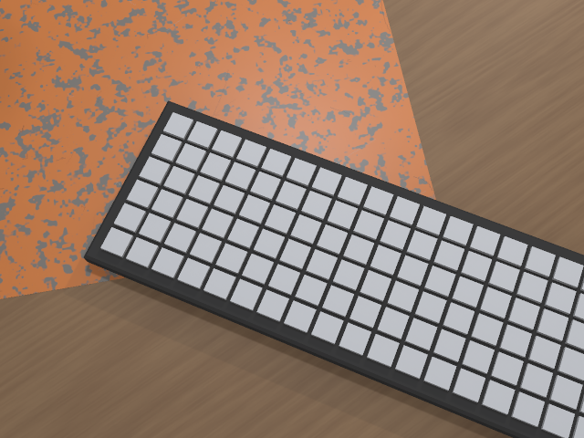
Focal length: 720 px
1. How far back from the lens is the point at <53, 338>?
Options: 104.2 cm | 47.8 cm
47.8 cm
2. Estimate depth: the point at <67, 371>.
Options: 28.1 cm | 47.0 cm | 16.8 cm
47.0 cm
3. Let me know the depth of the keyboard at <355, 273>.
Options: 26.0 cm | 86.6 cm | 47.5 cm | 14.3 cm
47.5 cm
